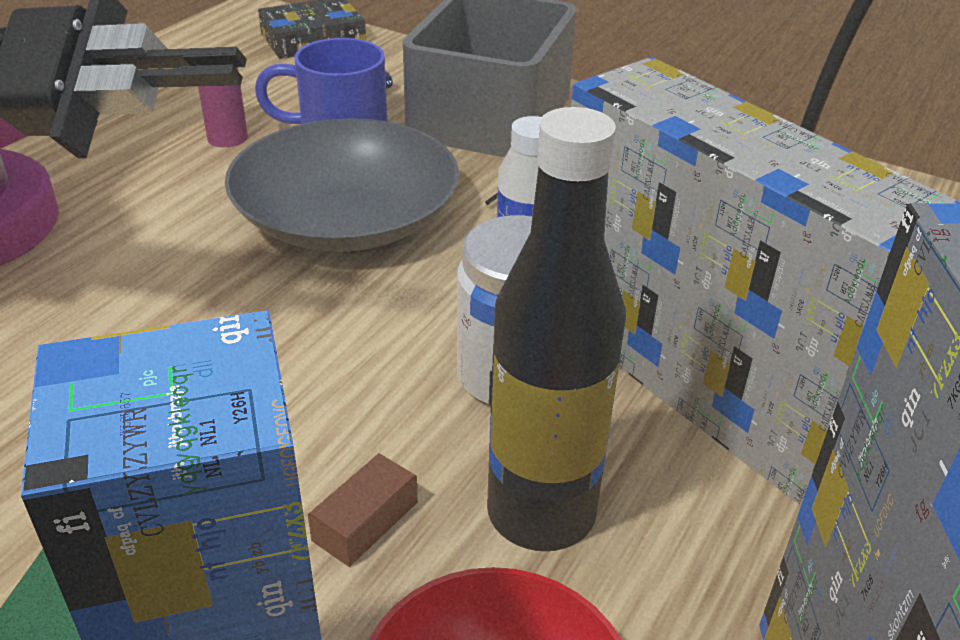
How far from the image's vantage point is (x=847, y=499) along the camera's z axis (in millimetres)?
366

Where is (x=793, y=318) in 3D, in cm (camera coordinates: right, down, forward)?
(15.7, -0.1, 48.3)

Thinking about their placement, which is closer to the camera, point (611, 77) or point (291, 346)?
point (611, 77)

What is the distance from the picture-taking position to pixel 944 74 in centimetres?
257.5

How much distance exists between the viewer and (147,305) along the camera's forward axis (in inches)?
25.86

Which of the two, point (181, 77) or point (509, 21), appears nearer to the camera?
point (181, 77)

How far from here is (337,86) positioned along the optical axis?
77.6 cm

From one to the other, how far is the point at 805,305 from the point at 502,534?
19.4 cm

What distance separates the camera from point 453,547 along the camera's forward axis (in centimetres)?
50.4

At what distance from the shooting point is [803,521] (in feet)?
1.351

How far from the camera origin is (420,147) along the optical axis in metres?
0.772

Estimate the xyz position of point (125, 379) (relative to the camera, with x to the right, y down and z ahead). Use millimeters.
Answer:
(-108, 18, 293)

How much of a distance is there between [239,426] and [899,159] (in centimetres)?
222.5

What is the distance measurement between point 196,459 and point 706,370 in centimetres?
35.1

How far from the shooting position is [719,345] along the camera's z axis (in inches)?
21.01

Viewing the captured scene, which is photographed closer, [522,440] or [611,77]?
[522,440]

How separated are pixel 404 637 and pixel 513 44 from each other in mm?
629
